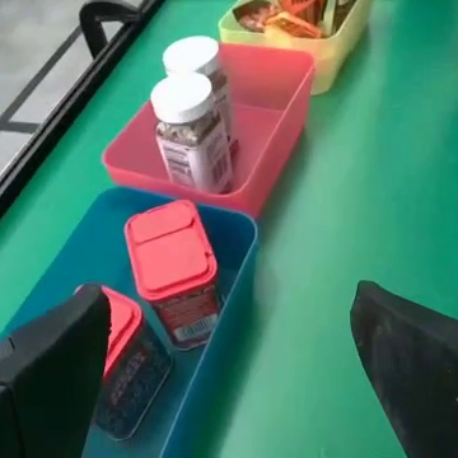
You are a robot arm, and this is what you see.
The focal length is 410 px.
To reach the pink bin at (271, 71), the jar at (190, 129) would have to move horizontally in the image, toward the right.
Left/right direction to push the red lid at (167, 239) to the pink bin at (271, 71): right.
Toward the red lid at (167, 239), the pink bin at (271, 71) must move in the image in this vertical direction: down.
Pushing the red lid at (167, 239) to the pink bin at (271, 71) moves it, in depth from the camera, farther
The vertical direction in the picture that takes the jar at (190, 129) to the red lid at (167, 239) is down.
